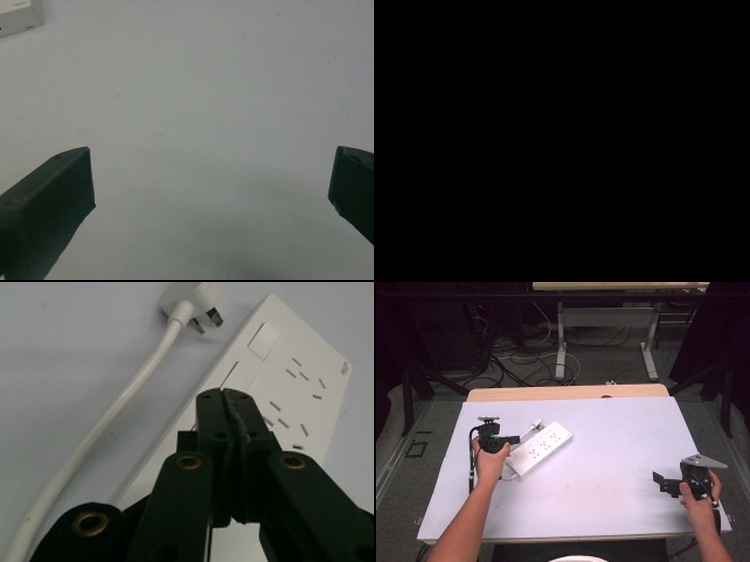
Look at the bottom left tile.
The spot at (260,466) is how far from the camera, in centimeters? 7.9 centimeters or so.
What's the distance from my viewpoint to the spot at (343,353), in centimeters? It's roughly 27.0 centimeters from the lens.
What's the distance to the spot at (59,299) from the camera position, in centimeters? That's 17.6 centimeters.
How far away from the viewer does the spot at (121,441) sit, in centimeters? 16.1 centimeters from the camera.
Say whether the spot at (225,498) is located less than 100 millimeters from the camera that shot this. yes
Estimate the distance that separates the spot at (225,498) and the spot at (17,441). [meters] Best guess: 0.105 meters.
